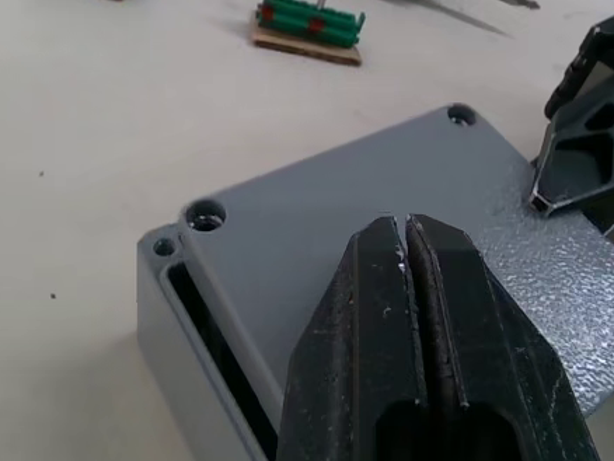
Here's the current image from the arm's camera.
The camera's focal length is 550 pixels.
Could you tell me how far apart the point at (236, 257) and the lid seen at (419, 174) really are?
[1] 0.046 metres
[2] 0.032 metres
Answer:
[1] 0.046 metres
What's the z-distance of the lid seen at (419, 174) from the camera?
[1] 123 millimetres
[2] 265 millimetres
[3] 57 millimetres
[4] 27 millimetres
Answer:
[1] 123 millimetres
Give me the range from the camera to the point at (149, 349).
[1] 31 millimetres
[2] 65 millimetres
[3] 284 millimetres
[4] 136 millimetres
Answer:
[4] 136 millimetres
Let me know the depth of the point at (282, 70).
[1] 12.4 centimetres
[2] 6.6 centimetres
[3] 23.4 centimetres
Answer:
[3] 23.4 centimetres
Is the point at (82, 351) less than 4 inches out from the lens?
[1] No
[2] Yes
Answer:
[1] No
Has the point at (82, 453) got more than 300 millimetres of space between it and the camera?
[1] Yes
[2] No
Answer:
[2] No
